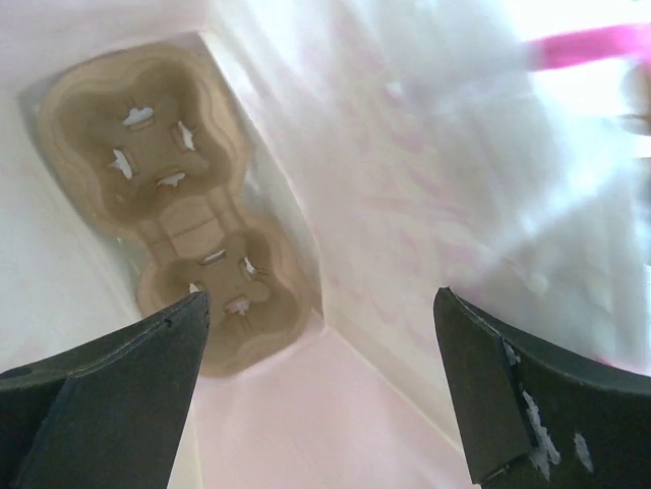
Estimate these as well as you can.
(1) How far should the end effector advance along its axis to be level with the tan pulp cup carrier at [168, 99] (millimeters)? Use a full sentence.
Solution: The tan pulp cup carrier at [168, 99] lies ahead of the gripper tips, along the gripper axis, by 169 mm.
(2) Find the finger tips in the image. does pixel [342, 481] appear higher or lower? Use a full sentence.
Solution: Pixel [342, 481] is lower in the image.
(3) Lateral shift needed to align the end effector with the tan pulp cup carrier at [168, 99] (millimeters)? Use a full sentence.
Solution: The sideways correction needed to align the end effector with the tan pulp cup carrier at [168, 99] is 106 mm left.
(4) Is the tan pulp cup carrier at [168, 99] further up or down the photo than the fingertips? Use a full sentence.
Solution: The tan pulp cup carrier at [168, 99] is further up in the photo.
